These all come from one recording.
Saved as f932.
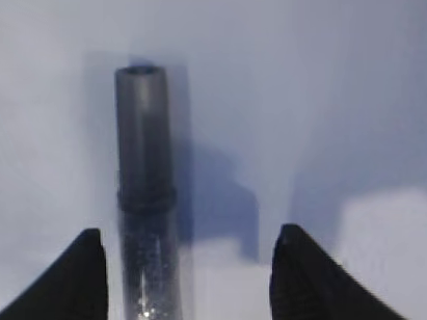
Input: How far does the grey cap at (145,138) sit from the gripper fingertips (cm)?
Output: My estimate: 2.8 centimeters.
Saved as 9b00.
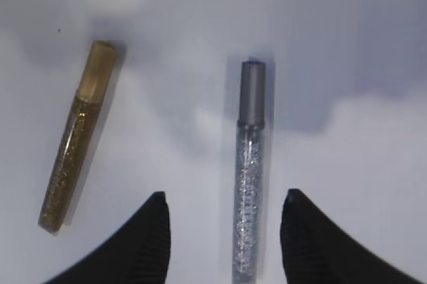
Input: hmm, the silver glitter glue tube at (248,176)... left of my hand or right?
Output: Right!
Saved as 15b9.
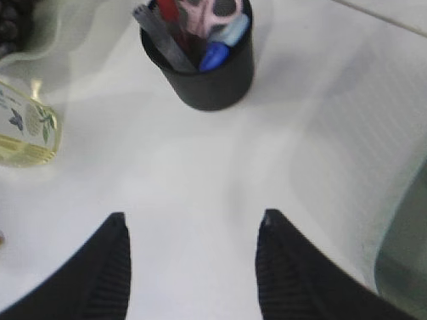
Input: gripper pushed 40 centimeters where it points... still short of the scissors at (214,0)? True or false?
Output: false
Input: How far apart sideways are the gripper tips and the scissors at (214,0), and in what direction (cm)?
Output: 2.2 centimeters right, approximately.
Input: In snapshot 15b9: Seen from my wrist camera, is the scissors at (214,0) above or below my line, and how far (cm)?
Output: Approximately 3.6 centimeters up.
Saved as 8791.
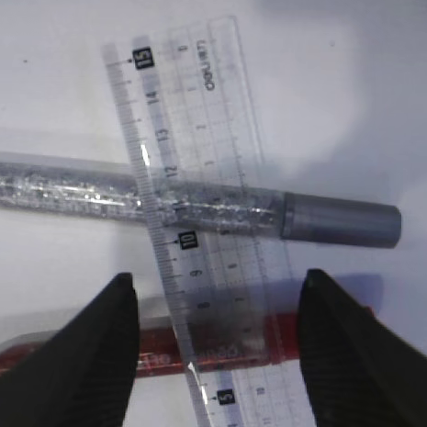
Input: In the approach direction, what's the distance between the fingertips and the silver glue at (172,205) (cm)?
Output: Something like 1.4 centimeters.
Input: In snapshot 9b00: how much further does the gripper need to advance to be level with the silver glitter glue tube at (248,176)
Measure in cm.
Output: 4.7 centimeters forward.
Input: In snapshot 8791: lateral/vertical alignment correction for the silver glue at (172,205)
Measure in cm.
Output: 1.2 centimeters left and 1.7 centimeters up, then it's aligned.
